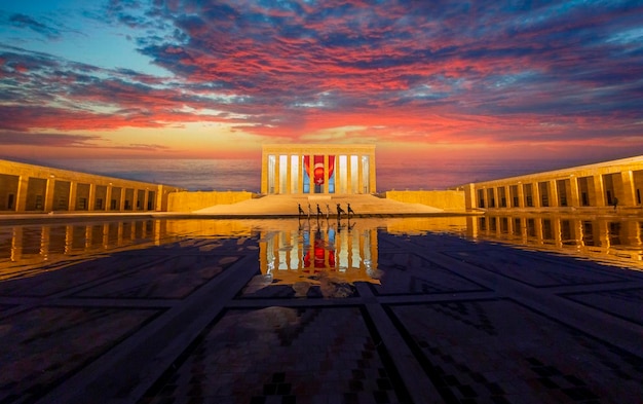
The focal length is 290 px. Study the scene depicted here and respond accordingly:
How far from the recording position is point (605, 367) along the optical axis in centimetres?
275

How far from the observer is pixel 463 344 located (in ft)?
10.5

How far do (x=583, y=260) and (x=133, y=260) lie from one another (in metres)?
12.2

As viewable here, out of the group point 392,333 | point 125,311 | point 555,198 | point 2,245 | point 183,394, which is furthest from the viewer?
point 555,198

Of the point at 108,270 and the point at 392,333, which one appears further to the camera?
the point at 108,270

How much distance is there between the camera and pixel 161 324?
3816 mm

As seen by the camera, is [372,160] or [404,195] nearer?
[404,195]

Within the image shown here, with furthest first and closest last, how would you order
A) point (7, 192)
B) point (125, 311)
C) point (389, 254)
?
point (7, 192) → point (389, 254) → point (125, 311)

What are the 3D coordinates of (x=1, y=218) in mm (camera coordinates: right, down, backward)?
(-27267, 1401, -24484)

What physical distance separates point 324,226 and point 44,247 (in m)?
13.8

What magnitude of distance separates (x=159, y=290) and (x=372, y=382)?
4.38 metres

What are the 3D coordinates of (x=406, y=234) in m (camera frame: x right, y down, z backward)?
(4.20, 1.63, -14.23)

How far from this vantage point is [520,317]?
4000 mm

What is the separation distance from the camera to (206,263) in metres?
7.66

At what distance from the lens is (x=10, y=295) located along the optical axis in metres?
4.99

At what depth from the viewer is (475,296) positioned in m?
4.88

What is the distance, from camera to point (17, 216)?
2673 centimetres

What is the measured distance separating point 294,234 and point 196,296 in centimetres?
957

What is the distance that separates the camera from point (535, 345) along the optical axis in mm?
3176

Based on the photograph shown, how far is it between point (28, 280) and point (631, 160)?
54063 mm

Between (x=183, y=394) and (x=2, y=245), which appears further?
(x=2, y=245)

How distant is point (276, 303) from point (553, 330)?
373 centimetres

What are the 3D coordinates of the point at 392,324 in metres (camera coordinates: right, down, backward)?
(0.94, 1.61, -3.78)
